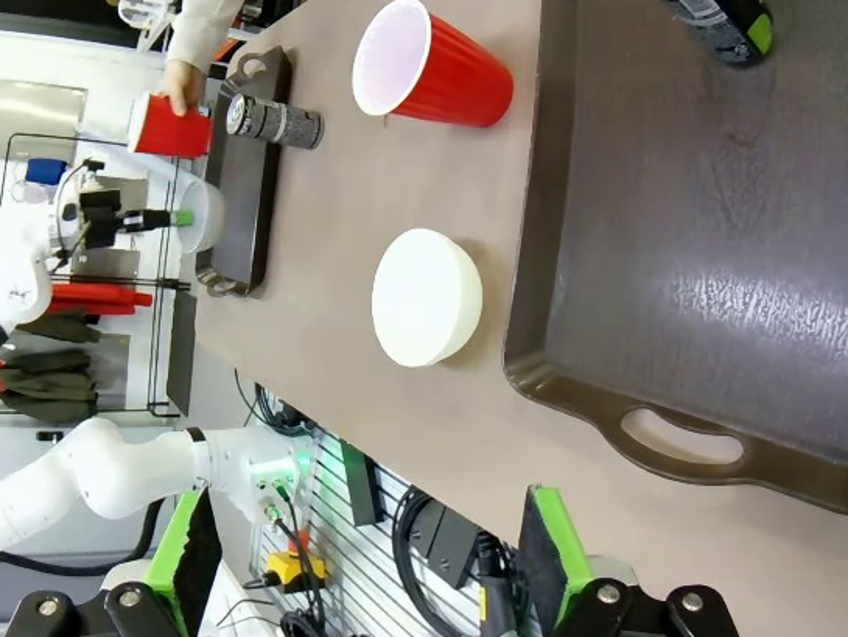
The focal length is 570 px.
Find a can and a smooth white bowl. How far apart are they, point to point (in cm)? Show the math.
Can: at (254, 117), depth ≈ 63.1 cm
Smooth white bowl: at (428, 281), depth ≈ 44.3 cm
Offset in the image plane ≈ 28.2 cm
Depth offset = 63.1 - 44.3 = 18.8 cm
Total distance = √(offset in the image plane² + depth offset²) = √(28.2² + 18.8²) = 33.9 cm
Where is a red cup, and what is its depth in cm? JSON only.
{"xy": [455, 86], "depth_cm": 38.5}
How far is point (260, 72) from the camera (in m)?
0.847
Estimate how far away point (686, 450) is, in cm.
29.6
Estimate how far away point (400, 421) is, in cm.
54.1
